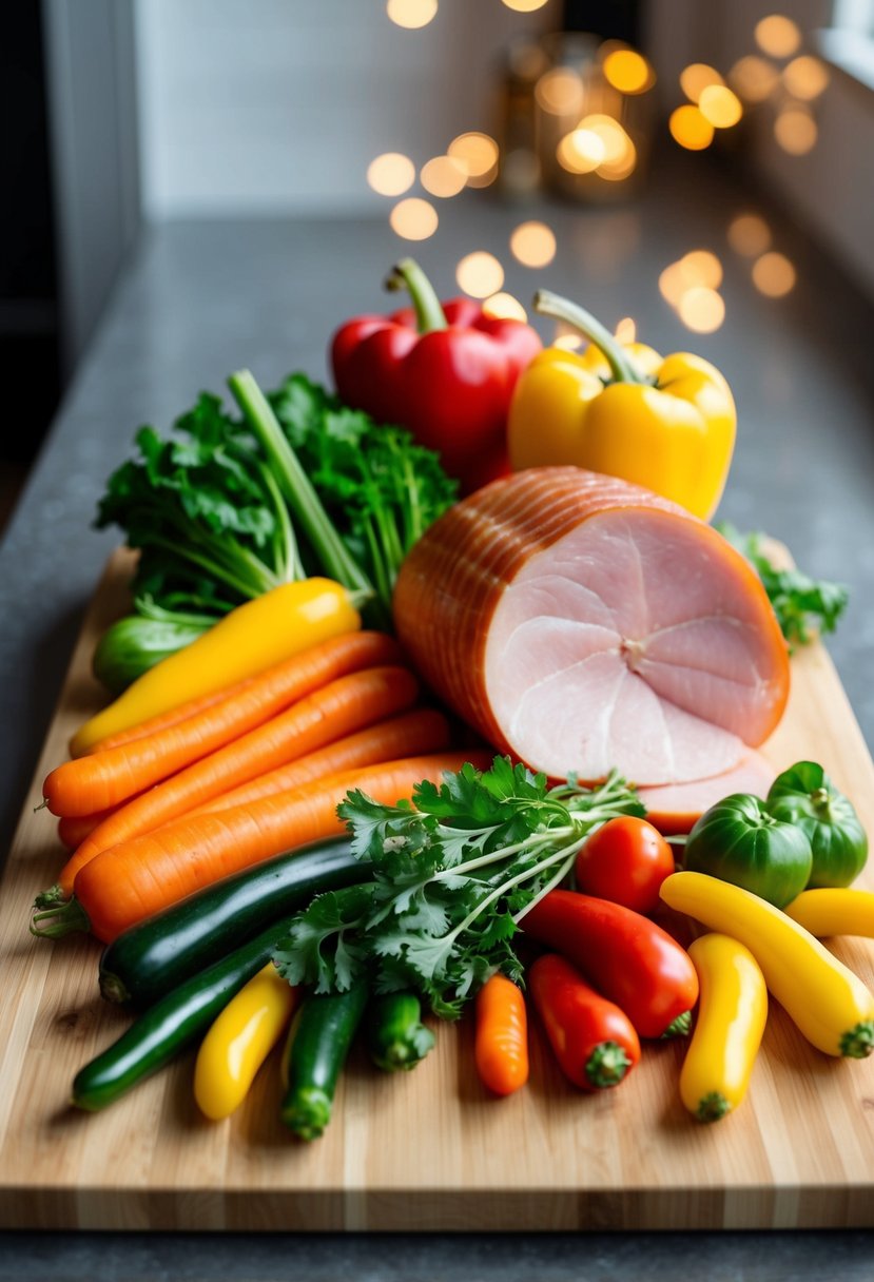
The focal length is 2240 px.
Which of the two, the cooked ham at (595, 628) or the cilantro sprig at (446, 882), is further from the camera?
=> The cooked ham.
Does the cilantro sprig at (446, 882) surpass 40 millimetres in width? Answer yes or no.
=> Yes.
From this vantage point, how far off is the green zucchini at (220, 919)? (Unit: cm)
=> 80.1 centimetres.
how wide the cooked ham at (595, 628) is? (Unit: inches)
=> 4.7 inches.
